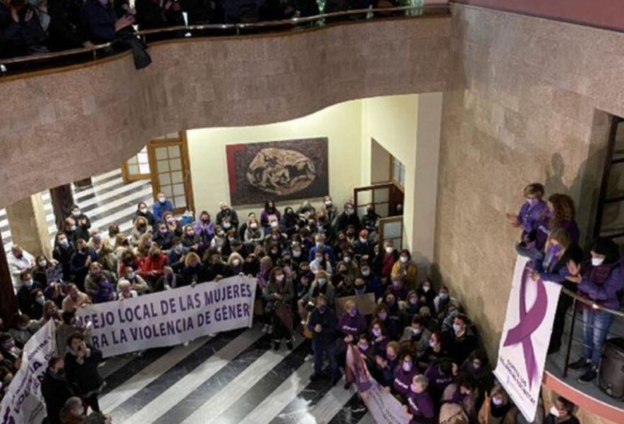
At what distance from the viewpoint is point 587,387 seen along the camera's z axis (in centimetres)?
687

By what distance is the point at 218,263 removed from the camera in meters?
12.2

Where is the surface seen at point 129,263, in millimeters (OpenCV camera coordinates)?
(-3662, 1032, 12685)

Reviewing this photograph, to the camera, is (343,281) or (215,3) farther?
(343,281)

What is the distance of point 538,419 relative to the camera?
865 cm

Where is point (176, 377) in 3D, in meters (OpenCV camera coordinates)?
(-2.46, 3.00, 11.48)

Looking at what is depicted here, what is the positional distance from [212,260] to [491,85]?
19.8 feet

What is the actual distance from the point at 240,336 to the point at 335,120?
21.2 feet

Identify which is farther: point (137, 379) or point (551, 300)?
point (137, 379)

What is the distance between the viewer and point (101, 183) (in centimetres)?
2176

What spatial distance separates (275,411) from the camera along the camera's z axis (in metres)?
10.6

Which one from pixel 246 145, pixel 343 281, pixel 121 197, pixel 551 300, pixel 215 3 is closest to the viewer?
pixel 551 300

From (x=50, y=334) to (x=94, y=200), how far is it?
35.0 ft

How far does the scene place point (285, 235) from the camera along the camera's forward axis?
539 inches

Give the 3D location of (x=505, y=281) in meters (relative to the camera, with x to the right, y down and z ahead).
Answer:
(3.10, 1.12, 10.05)

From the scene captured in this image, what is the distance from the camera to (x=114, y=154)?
30.4ft

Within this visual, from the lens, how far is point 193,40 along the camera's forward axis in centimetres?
990

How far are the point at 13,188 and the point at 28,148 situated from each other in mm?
561

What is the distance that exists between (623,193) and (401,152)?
5652mm

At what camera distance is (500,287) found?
10.2 m

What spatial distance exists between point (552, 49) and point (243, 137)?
30.0ft

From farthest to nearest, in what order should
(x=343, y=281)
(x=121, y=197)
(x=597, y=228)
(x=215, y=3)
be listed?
(x=121, y=197) > (x=343, y=281) > (x=215, y=3) > (x=597, y=228)

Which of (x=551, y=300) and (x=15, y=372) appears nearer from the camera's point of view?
(x=551, y=300)
